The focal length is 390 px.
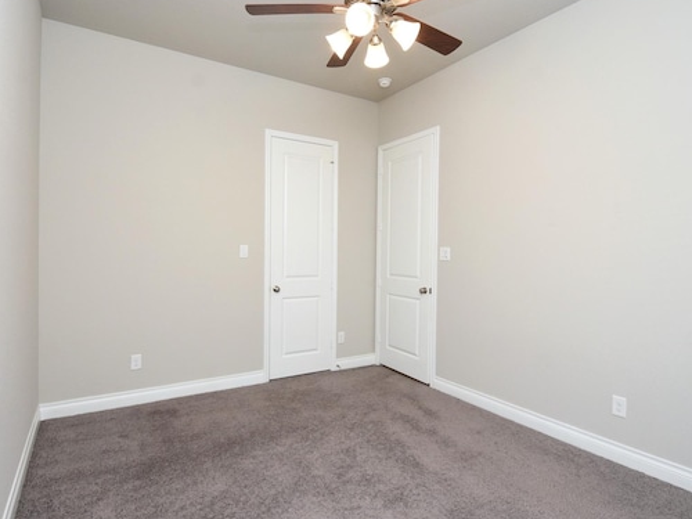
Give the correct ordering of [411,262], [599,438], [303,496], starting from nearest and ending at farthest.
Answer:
[303,496] < [599,438] < [411,262]

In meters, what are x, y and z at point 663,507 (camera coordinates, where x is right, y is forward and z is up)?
(1.57, 2.00, -1.22)

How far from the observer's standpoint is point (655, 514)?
1.95m

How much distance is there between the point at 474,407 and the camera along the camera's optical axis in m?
3.20

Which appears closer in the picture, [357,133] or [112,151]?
[112,151]

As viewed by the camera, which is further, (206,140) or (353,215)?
(353,215)

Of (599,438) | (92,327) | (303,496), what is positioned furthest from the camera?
(92,327)

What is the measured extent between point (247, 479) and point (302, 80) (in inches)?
133

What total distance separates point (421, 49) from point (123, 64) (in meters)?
2.37

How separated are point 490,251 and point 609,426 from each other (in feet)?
4.51

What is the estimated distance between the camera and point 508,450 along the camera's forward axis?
8.29 ft

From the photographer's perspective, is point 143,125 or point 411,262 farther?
point 411,262

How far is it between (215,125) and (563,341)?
3.23 meters

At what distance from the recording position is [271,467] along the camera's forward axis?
2.27 m

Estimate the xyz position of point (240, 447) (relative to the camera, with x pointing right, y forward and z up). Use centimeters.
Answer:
(-67, 249, -119)

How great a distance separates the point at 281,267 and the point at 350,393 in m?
1.33

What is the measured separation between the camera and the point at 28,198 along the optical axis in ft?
7.51

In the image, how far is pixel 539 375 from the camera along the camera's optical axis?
282 cm

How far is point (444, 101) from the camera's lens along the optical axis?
354 centimetres

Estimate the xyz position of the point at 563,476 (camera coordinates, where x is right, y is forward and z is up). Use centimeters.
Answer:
(121, 224, -121)

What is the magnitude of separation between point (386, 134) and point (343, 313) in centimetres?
198

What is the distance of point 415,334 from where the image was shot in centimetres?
382

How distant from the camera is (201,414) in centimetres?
296
